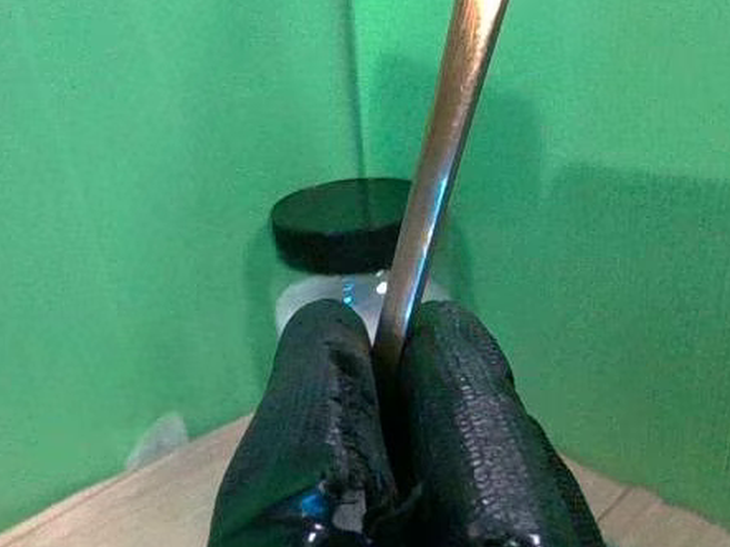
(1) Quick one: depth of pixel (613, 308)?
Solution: Looks like 0.344 m.
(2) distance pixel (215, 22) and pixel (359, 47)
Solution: Close to 0.091 m.
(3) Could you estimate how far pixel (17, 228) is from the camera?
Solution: Somewhere near 0.349 m.
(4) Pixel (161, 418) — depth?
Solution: 0.423 m or so.
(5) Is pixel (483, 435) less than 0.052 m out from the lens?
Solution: No.
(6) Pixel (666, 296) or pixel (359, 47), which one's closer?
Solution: Pixel (666, 296) sits closer.
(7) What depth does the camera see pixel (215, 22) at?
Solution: Estimated at 0.386 m.
